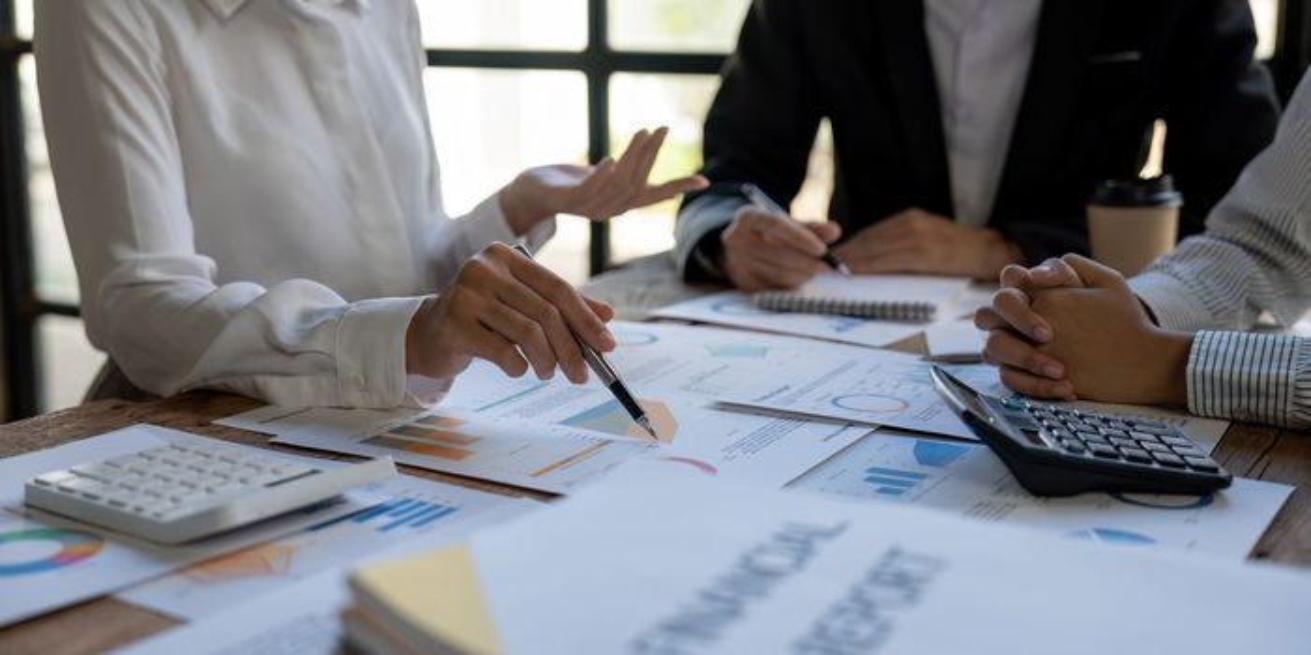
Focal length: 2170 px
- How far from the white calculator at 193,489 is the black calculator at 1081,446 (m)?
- About 0.46 metres.
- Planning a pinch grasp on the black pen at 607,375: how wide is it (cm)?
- About 1 centimetre.
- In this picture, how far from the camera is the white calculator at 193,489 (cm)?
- About 108 centimetres.
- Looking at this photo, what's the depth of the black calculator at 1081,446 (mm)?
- About 1136 millimetres.
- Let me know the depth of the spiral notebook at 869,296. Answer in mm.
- About 1632 millimetres.
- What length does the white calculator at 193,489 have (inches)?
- About 7 inches.
